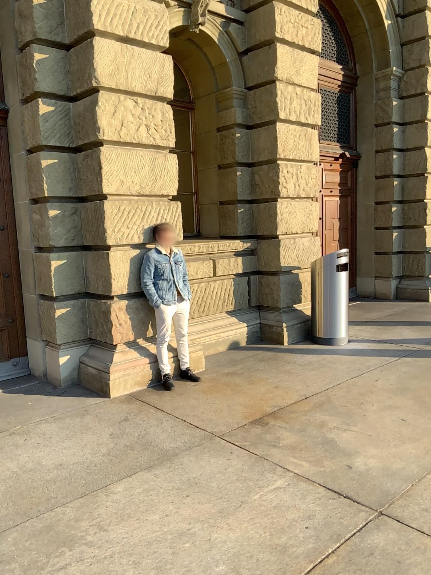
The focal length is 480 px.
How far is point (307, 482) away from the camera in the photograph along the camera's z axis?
3.03 metres

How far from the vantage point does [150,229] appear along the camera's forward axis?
4906mm

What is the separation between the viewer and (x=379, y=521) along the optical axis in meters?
2.64

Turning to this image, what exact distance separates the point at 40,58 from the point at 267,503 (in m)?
4.44

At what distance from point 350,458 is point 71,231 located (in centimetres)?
343

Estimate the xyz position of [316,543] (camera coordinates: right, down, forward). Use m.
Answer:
(0.53, 1.37, 2.49)

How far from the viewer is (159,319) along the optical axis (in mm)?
4938

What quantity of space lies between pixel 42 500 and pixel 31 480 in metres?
0.28

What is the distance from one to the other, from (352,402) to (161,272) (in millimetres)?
2241

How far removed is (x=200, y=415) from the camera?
420cm

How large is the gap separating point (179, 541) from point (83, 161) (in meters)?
3.67

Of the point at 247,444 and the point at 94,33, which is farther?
the point at 94,33

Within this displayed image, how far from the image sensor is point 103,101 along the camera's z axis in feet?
15.4

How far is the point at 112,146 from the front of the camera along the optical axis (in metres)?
4.75

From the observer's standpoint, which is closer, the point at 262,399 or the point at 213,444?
the point at 213,444

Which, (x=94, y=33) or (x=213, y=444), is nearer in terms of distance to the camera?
(x=213, y=444)

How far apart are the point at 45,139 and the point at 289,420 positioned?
359cm

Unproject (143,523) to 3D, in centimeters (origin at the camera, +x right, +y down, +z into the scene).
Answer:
(-40, 137, 269)

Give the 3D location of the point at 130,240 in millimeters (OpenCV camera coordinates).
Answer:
(-869, -421, 4902)

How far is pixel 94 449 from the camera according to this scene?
3586mm

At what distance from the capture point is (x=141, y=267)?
493 centimetres
